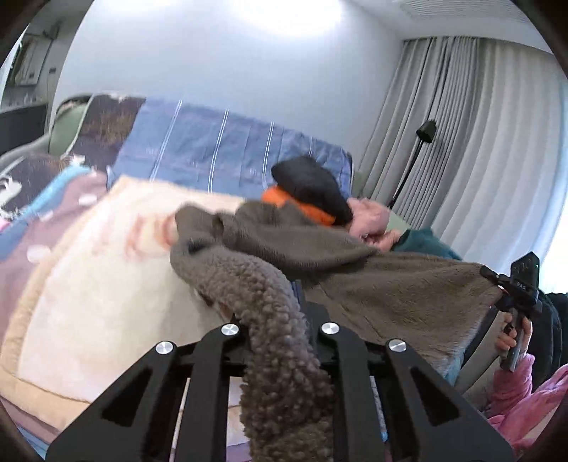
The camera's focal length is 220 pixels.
Prompt: What's nearer the camera in this picture, the pink garment at (369, 220) or the bed at (227, 149)?
Response: the pink garment

Prompt: How far is the point at (426, 242) from me, looking through this camera?
Response: around 629 millimetres

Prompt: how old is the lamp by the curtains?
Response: Can't tell from the photo

Prompt: Point (244, 140) — depth?
Response: around 1230 millimetres

Prompt: Find the distance between point (315, 331) and the camera.
Response: around 80 millimetres

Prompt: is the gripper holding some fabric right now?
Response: Yes, fuzzy grey-brown fabric is caught between its jaws.

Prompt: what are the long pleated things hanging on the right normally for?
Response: Covering a window

